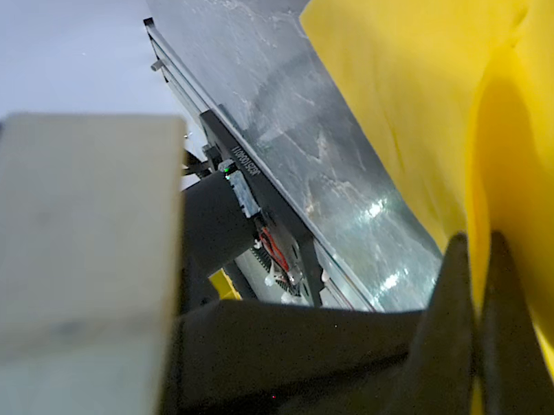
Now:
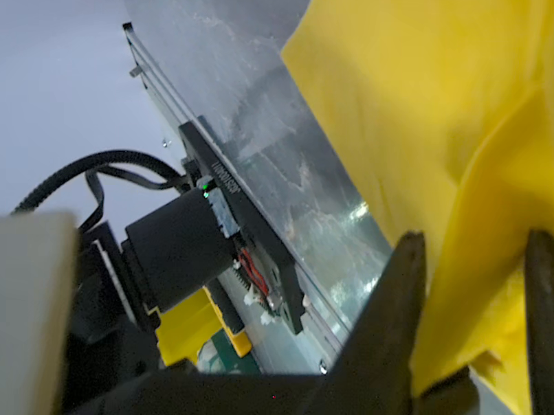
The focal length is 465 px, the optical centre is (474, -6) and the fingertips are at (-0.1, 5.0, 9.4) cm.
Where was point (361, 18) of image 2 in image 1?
out of view
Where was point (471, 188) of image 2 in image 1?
[476, 123]
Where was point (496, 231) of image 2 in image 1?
[498, 159]
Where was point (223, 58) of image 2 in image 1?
[243, 40]
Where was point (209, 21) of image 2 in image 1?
[229, 4]
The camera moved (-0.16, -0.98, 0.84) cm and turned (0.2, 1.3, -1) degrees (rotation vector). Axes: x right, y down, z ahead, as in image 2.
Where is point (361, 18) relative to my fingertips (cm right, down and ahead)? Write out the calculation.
Same point in image 1: out of view, so can't triangulate
Depth ≈ 11.8 cm
Right of the camera = (x − centre x) × depth ÷ focal length = (361 − 474) × 11.8 ÷ 465 = -2.9 cm
Down from the camera = (y − centre y) × depth ÷ focal length = (18 − (-6)) × 11.8 ÷ 465 = 0.6 cm
Offset = (right, down, depth) − fingertips = (-2.9, 0.6, 11.8) − (-0.1, 5.0, 9.4) = (-2.8, -4.4, 2.4) cm
Between the fingers? no
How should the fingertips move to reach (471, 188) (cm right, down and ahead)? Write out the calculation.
Same point in image 1: (476, 123)
Lens distortion: small
Without the rotation = (476, 123) rotated by (-0.2, -1.3, 1) degrees = (463, 125)
Shift in y = 125 − 188 = -63 px
Pixels from centre = 125 − (-6) = 131 px
Depth = (focal length × move down − pixels from centre × move ahead) ÷ shift = (465 × (-0.98) − 131 × 0.84) ÷ (-63) = (-455.7 − 110.04) ÷ (-63) = -565.74 ÷ (-63) = 9.0 cm
Right of the camera ≈ -0.1 cm
Down from the camera ≈ 3.5 cm
Offset = (right, down, depth) − fingertips = (-0.1, 3.5, 9.0) − (-0.1, 5.0, 9.4) = (0.0, -1.5, -0.4) cm
Between the fingers? maybe
